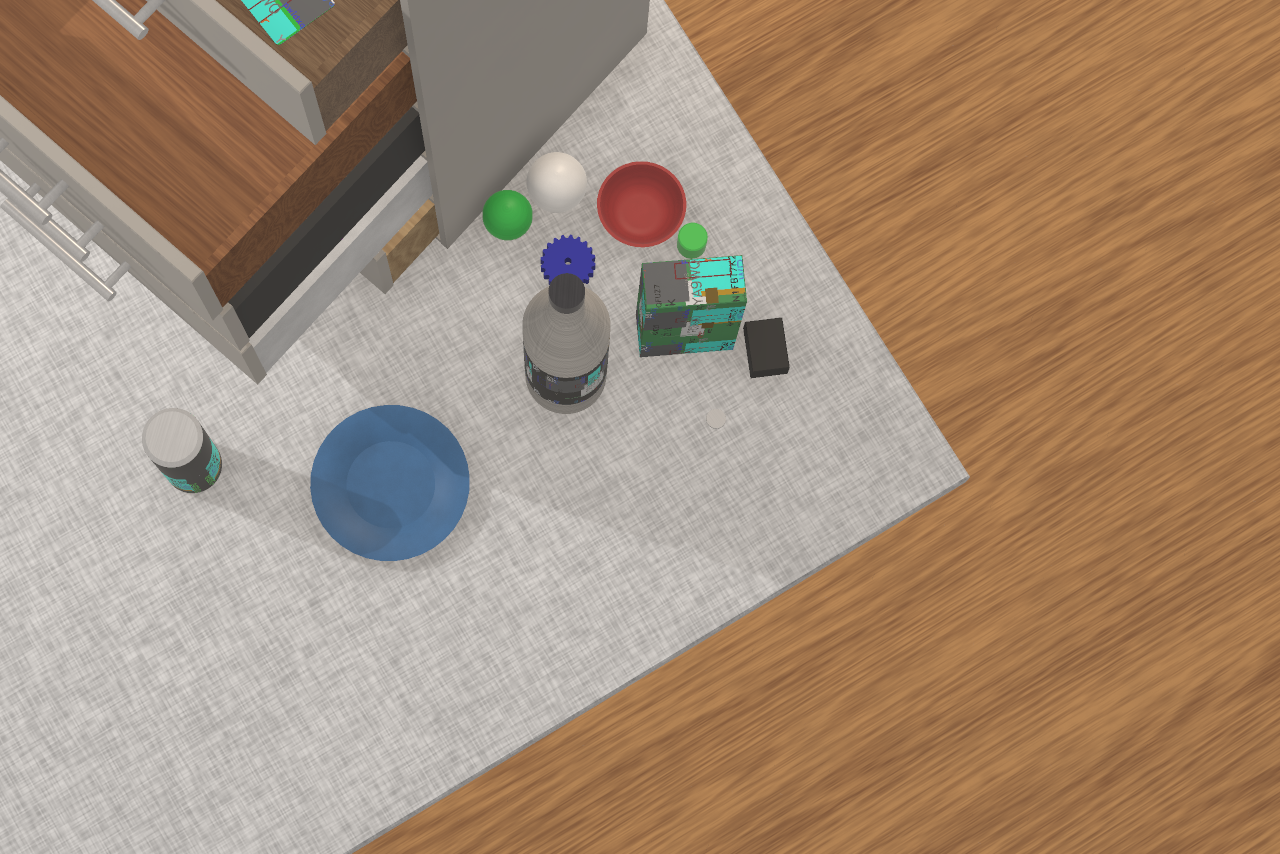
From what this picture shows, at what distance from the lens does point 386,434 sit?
229.2 centimetres

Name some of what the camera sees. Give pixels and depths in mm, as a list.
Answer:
- cylinder (692, 240): 2316 mm
- bottle (566, 345): 2100 mm

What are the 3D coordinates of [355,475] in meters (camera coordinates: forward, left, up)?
(2.286, 0.262, -0.045)

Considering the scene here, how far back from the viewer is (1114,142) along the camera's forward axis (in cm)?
323.9

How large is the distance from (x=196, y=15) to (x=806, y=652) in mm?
1545

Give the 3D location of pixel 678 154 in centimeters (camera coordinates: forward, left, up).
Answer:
(236.4, -3.7, 26.0)

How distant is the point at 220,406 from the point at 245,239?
473 mm

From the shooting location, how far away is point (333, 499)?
2.274 meters

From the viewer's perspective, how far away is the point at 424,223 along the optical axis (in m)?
2.259

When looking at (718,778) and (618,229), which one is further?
(718,778)

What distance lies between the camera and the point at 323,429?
229.8cm

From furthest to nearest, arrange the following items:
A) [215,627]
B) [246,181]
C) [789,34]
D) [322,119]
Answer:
[789,34] → [215,627] → [246,181] → [322,119]

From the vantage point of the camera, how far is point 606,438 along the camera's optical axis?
2305 mm

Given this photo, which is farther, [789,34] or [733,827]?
[789,34]

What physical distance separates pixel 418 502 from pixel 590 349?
10.58 inches

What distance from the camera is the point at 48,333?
2.308 meters

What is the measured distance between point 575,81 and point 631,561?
0.445 metres

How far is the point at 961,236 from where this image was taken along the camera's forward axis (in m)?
3.206
